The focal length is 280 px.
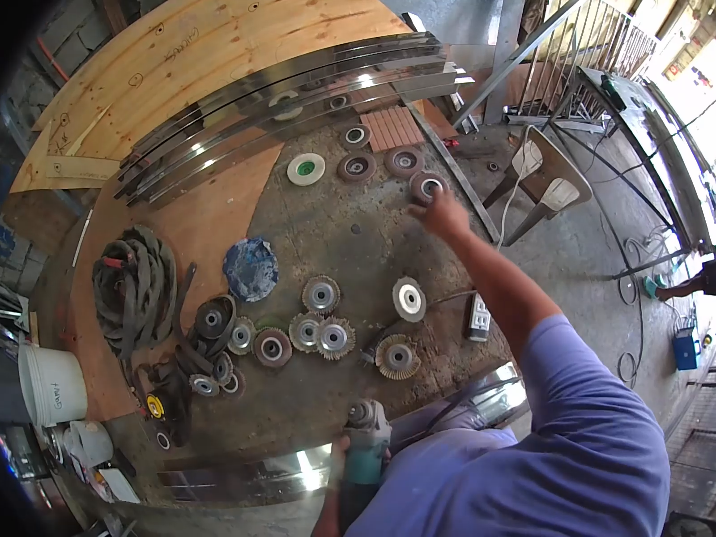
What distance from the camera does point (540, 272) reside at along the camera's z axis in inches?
51.96

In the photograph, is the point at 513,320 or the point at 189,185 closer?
the point at 513,320

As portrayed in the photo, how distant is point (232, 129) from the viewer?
604 mm

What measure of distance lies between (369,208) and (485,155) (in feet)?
4.336

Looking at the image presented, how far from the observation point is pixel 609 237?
131.9 centimetres

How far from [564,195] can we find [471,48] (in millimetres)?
1071

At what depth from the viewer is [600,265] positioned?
1290 millimetres

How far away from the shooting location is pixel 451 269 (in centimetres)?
58.8

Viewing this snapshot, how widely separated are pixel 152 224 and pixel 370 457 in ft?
2.753

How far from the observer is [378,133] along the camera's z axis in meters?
0.667

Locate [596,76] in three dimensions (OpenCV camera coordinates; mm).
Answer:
(1415, -1227, 879)

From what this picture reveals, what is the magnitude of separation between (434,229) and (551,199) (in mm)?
944

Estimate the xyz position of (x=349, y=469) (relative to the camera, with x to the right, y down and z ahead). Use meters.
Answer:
(-0.025, 0.336, 0.375)

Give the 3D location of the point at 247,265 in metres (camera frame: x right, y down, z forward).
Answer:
(-0.256, -0.008, 0.602)

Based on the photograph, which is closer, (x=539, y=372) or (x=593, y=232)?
(x=539, y=372)

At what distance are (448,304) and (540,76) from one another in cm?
199.5

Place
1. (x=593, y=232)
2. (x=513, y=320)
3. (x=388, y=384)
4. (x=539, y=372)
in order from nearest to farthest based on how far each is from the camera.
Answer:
(x=539, y=372), (x=513, y=320), (x=388, y=384), (x=593, y=232)

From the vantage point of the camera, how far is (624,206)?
1.378m

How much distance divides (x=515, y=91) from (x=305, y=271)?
190.3cm

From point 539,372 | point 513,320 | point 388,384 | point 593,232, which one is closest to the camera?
point 539,372

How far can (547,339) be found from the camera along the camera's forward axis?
25.2 cm

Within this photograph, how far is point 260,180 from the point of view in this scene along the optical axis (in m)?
0.670
